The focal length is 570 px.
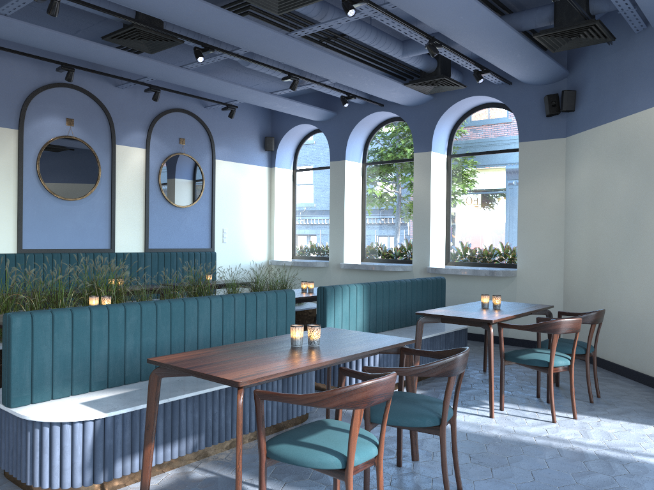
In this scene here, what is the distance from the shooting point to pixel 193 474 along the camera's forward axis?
10.7 ft

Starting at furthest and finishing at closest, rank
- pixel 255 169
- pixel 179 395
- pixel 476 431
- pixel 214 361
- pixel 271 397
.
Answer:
pixel 255 169, pixel 476 431, pixel 179 395, pixel 214 361, pixel 271 397

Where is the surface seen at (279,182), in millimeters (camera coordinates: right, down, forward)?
(-874, -1155, 10400)

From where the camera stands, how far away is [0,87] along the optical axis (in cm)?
684

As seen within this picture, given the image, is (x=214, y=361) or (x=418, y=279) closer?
(x=214, y=361)

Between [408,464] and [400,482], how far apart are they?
28cm

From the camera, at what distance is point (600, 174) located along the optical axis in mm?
6295

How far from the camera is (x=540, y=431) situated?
408 cm

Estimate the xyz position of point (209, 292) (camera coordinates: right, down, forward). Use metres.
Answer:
(-1.38, 0.56, 6.68)

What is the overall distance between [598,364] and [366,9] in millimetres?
4496

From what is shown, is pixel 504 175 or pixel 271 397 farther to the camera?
pixel 504 175

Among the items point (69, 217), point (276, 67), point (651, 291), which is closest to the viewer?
point (651, 291)

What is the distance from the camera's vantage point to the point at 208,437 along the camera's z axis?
3.47 m

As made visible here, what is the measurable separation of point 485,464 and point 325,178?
286 inches

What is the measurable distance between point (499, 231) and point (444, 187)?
1.09m

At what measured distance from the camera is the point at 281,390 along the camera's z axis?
396 centimetres

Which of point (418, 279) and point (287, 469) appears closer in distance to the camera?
point (287, 469)

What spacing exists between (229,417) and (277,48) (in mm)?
3988

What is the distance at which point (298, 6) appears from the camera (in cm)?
490

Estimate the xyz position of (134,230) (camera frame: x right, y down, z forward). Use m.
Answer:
(-2.81, -0.21, 8.25)

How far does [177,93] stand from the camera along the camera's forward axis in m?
8.18

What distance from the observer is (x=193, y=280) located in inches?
267

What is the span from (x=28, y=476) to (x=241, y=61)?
542 cm
